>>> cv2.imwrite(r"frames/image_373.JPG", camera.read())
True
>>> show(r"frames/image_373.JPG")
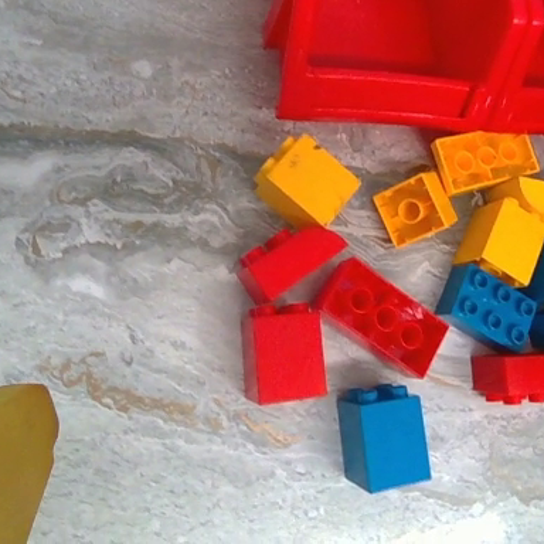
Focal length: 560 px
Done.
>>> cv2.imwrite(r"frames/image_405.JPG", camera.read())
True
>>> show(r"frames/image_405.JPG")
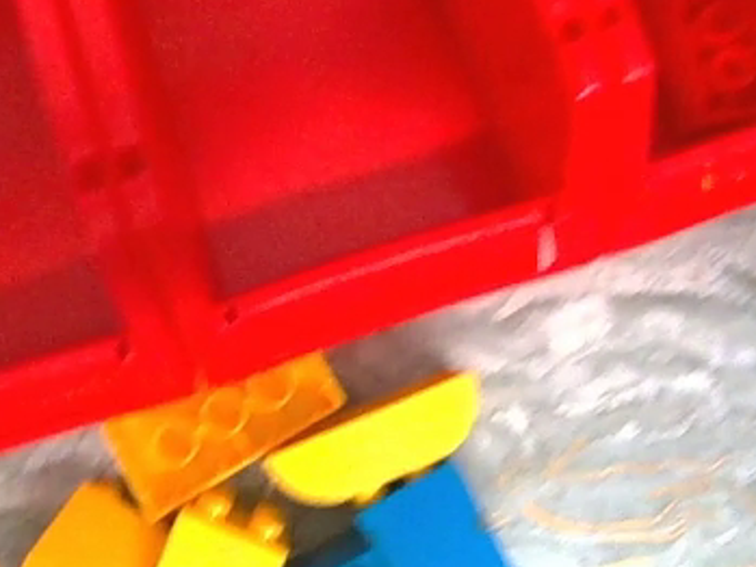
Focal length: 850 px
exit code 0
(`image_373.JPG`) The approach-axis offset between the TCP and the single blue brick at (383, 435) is 0.116 m.
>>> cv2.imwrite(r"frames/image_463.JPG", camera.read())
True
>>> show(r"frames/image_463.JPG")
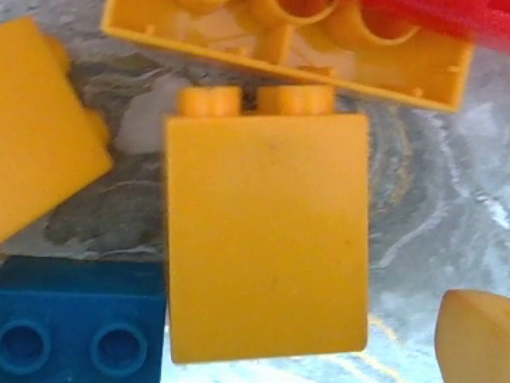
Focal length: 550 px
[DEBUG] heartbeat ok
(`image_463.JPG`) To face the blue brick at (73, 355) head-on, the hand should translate 0.023 m left and 0.007 m down.
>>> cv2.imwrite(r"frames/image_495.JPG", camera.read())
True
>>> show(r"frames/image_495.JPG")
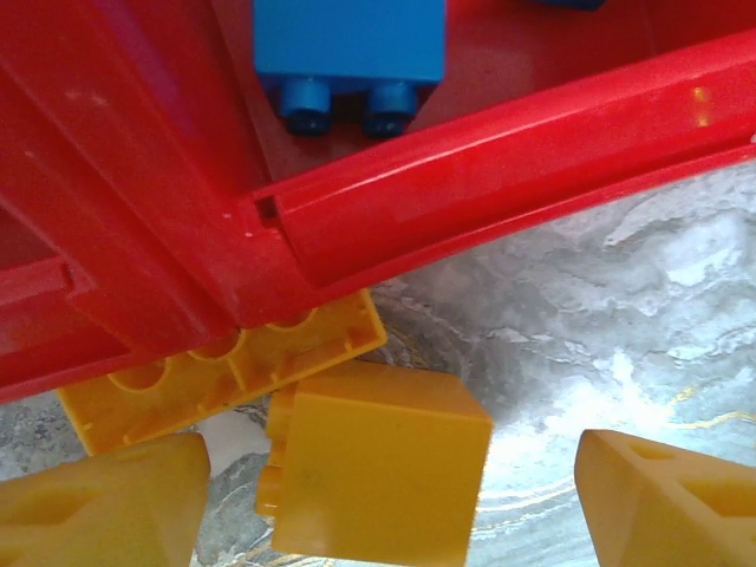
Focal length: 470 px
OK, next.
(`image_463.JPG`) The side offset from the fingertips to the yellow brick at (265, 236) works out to 0.009 m right.
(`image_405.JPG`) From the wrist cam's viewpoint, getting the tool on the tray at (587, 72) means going up.
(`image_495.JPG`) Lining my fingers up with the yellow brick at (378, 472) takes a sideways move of 0.002 m left.
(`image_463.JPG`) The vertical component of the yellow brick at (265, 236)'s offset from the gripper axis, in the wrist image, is 0.018 m up.
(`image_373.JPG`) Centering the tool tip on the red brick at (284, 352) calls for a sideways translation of 0.020 m left.
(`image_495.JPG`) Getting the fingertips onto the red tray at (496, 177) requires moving 0.016 m right, 0.055 m up and 0.004 m forward.
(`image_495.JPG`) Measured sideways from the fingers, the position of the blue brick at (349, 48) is 0.007 m left.
